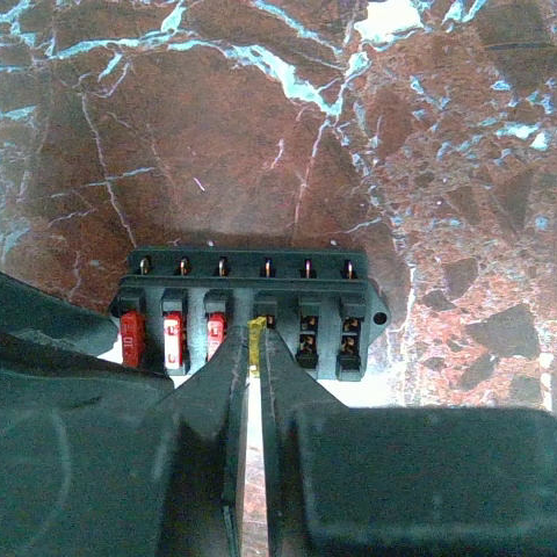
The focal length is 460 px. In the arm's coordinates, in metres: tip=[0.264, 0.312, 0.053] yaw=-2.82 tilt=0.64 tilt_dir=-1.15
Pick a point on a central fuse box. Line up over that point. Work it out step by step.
Central fuse box: at (180, 296)
Spot straight below the gripper: (247, 321)
Gap right in the picture ~ -0.024 m
Gap up in the picture ~ 0.010 m
Picture right, in the arm's axes = (cos(yaw), sin(yaw)) = (cos(-2.82), sin(-2.82)) = (-0.949, -0.316)
Picture up, in the arm's axes = (-sin(yaw), cos(yaw)) = (0.316, -0.949)
Move = gap right * picture right + gap up * picture up = -0.024 * (-0.949, -0.316) + 0.010 * (0.316, -0.949) = (0.026, -0.002) m
Target = tip + move = (0.264, 0.312) + (0.026, -0.002) = (0.290, 0.310) m
Length of the move = sqrt(0.026**2 + (-0.002)**2) = 0.026 m
Lined up already (within 0.02 m)? 0.026 >= 0.02, so no
